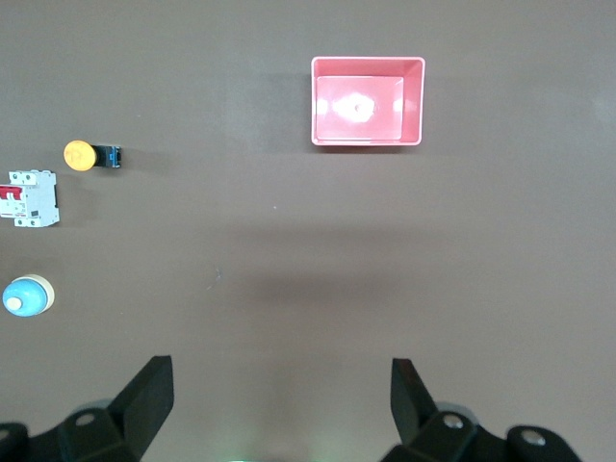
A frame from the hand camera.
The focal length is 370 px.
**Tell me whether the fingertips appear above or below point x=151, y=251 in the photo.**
Below.

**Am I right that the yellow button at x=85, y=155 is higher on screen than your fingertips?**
Yes.

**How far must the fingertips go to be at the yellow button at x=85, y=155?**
0.448 metres.

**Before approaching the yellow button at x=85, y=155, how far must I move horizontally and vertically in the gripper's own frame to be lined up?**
0.277 metres left, 0.122 metres up.

